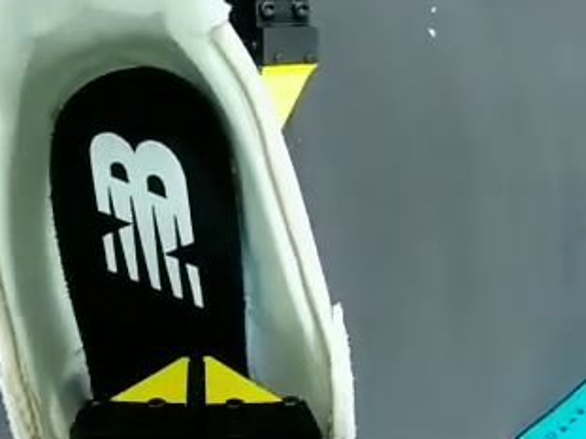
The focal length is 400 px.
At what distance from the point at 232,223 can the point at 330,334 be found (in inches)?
1.94

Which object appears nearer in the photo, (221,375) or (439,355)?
(221,375)

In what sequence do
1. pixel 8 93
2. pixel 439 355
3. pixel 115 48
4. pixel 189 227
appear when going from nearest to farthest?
pixel 8 93 → pixel 115 48 → pixel 189 227 → pixel 439 355

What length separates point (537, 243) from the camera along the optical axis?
228mm

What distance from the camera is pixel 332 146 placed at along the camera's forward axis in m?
0.176

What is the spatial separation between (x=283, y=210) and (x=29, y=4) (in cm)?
6.6

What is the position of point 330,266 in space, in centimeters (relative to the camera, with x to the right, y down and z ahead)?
(1.7, 2.1, 18.1)

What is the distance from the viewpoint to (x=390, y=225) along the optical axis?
0.189 meters

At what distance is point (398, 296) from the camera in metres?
0.194

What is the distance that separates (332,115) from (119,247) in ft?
0.356

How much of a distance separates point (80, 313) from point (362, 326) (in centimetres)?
13.1

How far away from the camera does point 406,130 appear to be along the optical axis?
0.187 m

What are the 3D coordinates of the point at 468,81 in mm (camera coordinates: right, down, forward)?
(101, -74, 199)

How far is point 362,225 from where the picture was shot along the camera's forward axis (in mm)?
184

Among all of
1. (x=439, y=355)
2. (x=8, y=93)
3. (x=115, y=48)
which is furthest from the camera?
(x=439, y=355)

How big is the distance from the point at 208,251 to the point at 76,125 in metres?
0.057

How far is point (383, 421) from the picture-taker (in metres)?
0.202

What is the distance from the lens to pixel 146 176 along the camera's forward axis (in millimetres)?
114

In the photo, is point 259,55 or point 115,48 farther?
point 259,55

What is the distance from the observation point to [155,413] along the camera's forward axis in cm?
7.6

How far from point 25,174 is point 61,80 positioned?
27mm

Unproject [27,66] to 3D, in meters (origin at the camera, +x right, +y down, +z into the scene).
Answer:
(-0.054, -0.033, 0.065)

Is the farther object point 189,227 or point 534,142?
point 534,142
